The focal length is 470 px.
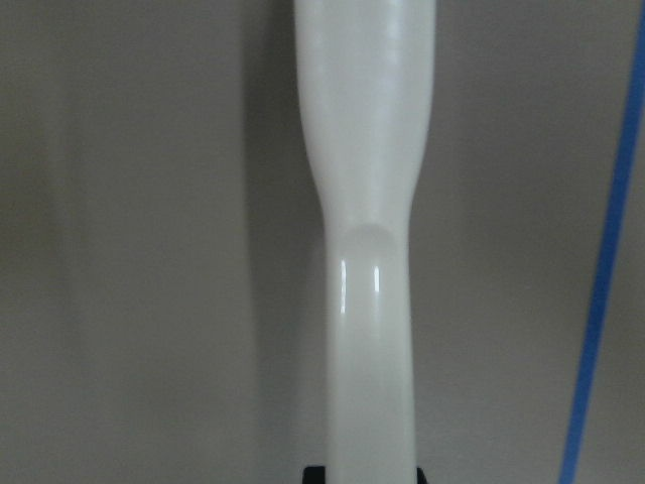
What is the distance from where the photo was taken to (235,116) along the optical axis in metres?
0.24

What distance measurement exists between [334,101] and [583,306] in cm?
21.8

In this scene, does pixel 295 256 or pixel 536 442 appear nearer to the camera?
pixel 295 256

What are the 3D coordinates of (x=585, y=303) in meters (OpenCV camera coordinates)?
(0.151, 0.036, 0.270)

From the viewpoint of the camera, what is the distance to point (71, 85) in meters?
0.24

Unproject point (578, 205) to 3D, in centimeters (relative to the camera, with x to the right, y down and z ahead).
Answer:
(14.0, -1.9, 25.6)

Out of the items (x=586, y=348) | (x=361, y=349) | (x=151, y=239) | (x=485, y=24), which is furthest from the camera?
(x=586, y=348)

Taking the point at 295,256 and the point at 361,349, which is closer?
the point at 361,349

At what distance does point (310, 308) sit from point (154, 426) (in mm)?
121

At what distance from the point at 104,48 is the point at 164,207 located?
84mm

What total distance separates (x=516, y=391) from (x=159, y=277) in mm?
221

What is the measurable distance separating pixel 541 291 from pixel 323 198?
0.19 meters

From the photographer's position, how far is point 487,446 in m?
0.29

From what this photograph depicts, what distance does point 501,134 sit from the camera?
0.25 meters

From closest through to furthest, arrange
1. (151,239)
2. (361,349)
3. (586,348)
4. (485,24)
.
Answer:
(361,349), (485,24), (151,239), (586,348)

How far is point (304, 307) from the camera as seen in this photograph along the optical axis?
0.27 m

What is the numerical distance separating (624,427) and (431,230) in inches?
7.11

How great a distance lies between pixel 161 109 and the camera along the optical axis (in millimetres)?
240

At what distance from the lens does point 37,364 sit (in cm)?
27.1

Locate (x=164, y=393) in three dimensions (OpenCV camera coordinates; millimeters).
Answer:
(-95, 91, 277)

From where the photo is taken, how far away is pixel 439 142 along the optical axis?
24.7 cm

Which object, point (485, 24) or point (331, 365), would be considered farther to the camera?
point (485, 24)

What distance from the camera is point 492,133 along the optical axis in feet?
0.81
